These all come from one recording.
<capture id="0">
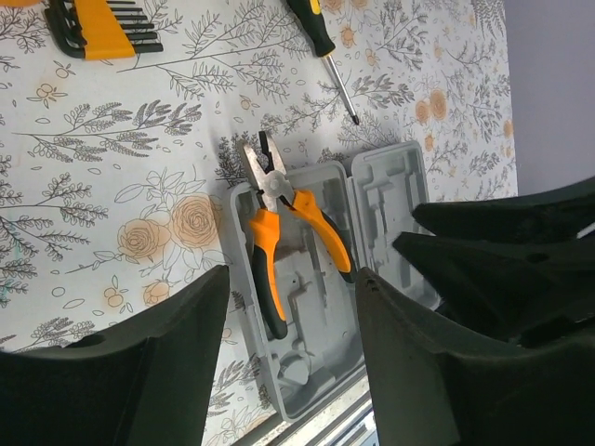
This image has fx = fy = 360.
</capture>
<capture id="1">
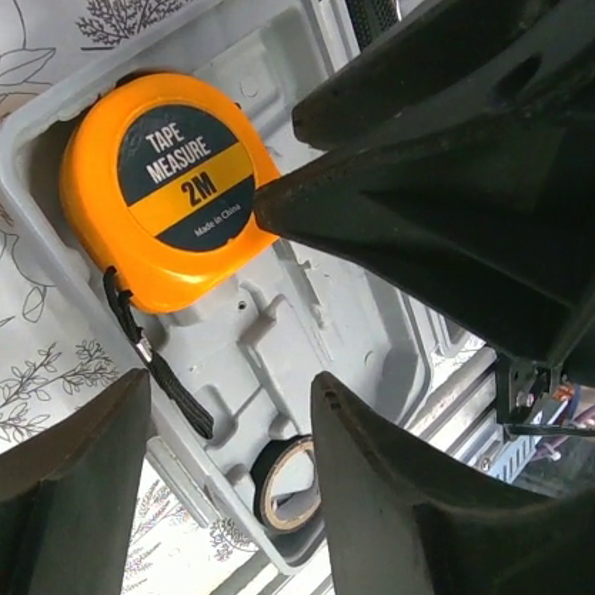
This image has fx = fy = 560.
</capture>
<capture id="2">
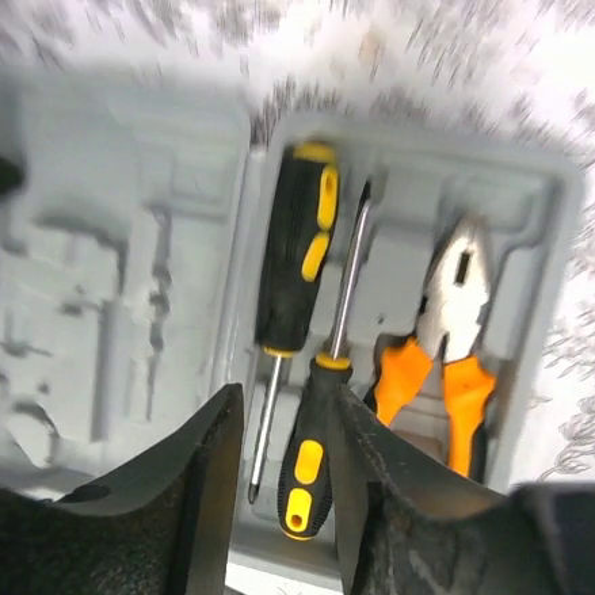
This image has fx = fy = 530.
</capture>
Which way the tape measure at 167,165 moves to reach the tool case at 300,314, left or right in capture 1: right.
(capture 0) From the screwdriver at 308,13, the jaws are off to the left as seen in the photo.
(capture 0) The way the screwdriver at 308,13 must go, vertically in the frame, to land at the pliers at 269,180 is down.
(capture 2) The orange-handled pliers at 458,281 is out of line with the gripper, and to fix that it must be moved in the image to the left.
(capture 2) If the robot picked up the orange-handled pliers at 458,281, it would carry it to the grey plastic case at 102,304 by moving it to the left in the frame.
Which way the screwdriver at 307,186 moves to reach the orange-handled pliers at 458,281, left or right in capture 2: right.
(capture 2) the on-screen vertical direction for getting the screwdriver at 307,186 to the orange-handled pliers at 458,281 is down
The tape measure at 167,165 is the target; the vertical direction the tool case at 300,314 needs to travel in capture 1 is up.
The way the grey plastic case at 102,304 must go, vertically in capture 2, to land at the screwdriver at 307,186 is up.
